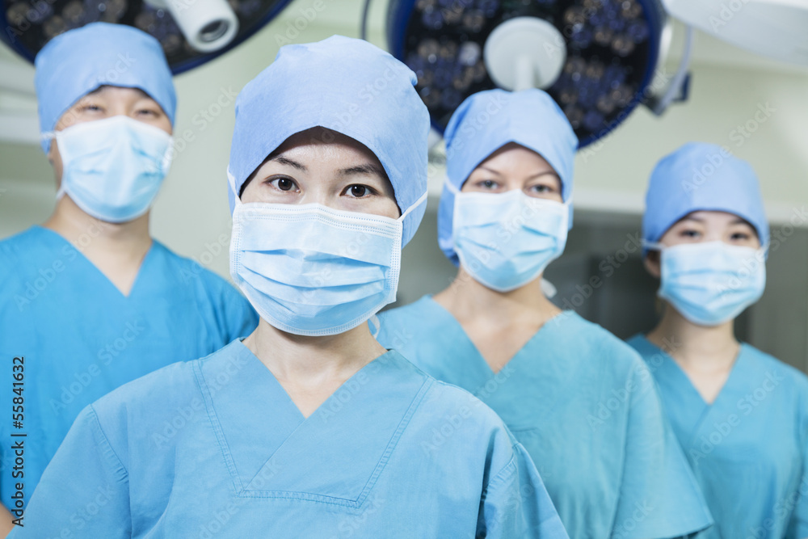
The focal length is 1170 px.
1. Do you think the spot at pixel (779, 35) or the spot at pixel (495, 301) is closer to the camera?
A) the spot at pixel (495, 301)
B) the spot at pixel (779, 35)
B
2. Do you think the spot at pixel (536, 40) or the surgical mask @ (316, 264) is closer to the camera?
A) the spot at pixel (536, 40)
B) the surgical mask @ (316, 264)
B
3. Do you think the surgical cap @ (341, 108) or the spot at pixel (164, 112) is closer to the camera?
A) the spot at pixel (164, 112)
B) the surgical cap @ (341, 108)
B
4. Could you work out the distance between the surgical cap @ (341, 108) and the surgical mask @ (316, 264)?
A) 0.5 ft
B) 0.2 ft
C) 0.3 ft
A
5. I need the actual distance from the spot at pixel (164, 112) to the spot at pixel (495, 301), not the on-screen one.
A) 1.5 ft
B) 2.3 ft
A
